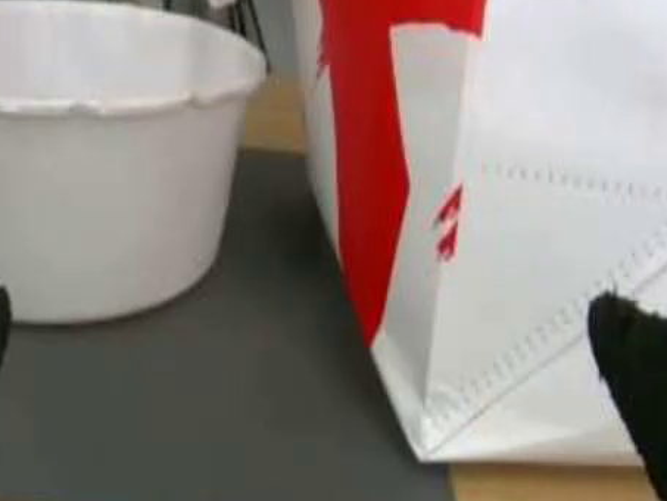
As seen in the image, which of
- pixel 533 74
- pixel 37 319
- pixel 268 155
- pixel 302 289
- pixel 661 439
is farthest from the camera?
pixel 268 155

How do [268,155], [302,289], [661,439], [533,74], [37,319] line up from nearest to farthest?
[661,439]
[533,74]
[37,319]
[302,289]
[268,155]

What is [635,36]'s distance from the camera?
26.8 centimetres

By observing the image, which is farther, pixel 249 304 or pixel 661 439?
pixel 249 304

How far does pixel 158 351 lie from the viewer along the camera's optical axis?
35.7cm

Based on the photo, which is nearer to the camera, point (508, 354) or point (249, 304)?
point (508, 354)

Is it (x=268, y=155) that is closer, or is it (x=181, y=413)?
(x=181, y=413)

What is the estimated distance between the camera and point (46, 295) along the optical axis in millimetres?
333

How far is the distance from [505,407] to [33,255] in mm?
219

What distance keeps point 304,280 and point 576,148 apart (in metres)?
0.203

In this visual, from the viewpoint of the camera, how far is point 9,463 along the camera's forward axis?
10.50 inches

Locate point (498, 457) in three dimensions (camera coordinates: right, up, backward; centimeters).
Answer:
(6.9, -6.7, -31.0)

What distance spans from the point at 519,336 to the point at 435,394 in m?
0.038

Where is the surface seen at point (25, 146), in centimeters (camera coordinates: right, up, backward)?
(-13.5, 3.4, -30.1)

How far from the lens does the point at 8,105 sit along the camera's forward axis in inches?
11.37

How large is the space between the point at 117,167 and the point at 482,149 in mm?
160

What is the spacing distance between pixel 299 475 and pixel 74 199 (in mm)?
138

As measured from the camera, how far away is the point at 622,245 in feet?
0.951

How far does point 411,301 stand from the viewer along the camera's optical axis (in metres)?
0.300

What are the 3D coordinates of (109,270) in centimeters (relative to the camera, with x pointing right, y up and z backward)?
(-11.0, -0.7, -33.9)

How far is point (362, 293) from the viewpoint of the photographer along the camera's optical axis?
1.077 feet

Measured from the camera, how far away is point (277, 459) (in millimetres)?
300

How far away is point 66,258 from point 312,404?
0.128 meters
